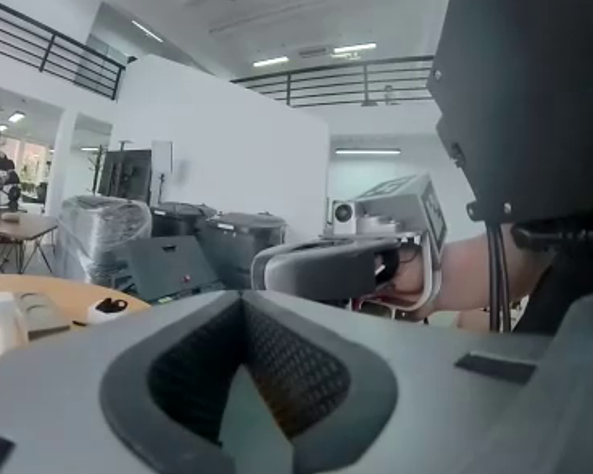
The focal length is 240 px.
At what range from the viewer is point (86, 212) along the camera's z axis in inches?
65.03

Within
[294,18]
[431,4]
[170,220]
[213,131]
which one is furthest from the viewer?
[294,18]

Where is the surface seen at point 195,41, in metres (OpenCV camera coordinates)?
(-3.328, -6.710, 6.110)

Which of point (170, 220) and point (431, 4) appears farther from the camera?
point (431, 4)

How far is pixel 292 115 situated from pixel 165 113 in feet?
9.102

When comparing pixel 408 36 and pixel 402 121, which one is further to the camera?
pixel 408 36

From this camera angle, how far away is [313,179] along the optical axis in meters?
3.308

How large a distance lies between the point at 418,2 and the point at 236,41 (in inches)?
255.39

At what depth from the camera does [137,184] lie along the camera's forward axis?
142.68 inches

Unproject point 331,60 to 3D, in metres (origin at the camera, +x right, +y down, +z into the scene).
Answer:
(1.631, -6.673, 7.883)

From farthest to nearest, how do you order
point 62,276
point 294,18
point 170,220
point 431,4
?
point 294,18
point 431,4
point 170,220
point 62,276

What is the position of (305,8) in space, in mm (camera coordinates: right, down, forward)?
(613, -6848, 5435)

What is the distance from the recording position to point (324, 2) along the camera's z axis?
5162 mm

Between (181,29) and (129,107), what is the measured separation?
152.84 inches

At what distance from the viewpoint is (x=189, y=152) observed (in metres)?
3.839

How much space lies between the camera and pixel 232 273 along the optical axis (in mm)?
2419

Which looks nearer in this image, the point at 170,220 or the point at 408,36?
the point at 170,220

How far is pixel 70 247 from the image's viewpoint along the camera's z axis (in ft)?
5.559

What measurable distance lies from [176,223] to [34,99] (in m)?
4.530

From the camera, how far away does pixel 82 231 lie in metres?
1.662

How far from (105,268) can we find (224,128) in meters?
2.858

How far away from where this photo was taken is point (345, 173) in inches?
259.20

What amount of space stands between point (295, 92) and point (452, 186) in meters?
4.710
